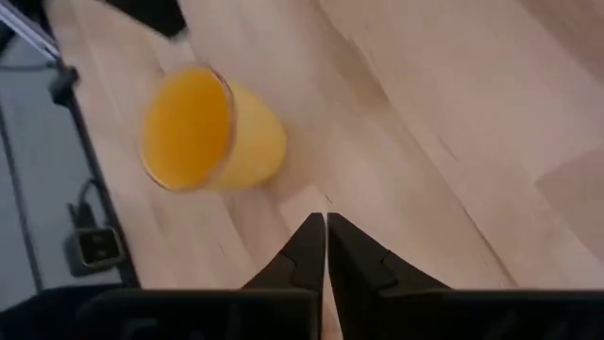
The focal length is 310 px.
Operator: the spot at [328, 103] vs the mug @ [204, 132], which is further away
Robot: The spot at [328, 103], it's more distant.
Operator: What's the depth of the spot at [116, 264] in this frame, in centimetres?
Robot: 34.4 cm, roughly.
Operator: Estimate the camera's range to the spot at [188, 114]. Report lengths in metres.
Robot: It's roughly 0.227 m from the lens.
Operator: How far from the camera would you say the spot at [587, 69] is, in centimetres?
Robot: I'd say 20.3 cm.
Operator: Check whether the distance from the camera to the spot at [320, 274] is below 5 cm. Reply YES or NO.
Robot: NO
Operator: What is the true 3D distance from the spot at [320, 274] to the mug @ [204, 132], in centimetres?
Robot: About 19.7 cm, straight-line.
